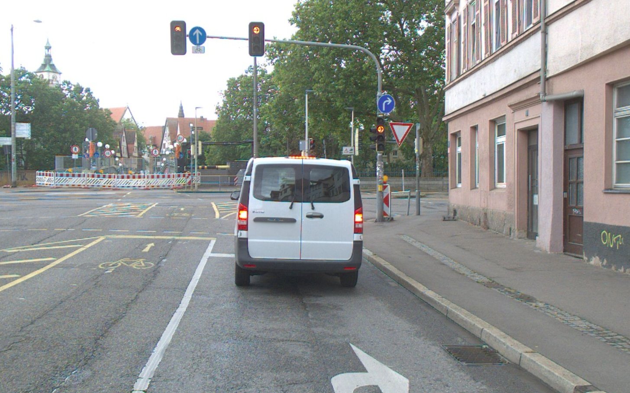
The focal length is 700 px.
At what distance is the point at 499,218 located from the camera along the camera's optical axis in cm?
1862

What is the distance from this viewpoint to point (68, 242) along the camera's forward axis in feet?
51.6

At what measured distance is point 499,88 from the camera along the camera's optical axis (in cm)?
1855

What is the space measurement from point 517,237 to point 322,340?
1107 cm

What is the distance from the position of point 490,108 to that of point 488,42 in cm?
172

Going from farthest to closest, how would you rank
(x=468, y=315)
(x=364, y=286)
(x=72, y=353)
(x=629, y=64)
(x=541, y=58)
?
1. (x=541, y=58)
2. (x=629, y=64)
3. (x=364, y=286)
4. (x=468, y=315)
5. (x=72, y=353)

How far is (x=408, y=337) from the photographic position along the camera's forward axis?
24.2ft

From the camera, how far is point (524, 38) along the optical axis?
1633 centimetres

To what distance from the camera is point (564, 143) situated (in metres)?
14.6

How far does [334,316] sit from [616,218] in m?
6.29

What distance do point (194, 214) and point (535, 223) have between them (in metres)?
12.8

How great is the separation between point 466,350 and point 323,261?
10.4ft

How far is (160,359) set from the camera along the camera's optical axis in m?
6.20

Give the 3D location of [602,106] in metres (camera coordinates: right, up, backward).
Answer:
(5.16, 1.53, -12.60)

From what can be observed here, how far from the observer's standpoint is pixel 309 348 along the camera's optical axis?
6732 millimetres

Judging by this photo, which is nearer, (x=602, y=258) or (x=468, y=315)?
(x=468, y=315)

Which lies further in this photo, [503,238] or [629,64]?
[503,238]

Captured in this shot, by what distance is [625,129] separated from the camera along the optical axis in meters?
12.3

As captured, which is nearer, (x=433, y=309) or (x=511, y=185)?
(x=433, y=309)

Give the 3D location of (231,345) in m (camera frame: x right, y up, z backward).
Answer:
(-0.83, -1.40, -6.86)

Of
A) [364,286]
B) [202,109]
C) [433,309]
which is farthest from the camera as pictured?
[202,109]

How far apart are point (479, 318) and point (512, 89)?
10362mm

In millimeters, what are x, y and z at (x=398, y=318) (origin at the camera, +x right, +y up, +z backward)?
(1014, -1416, -8524)
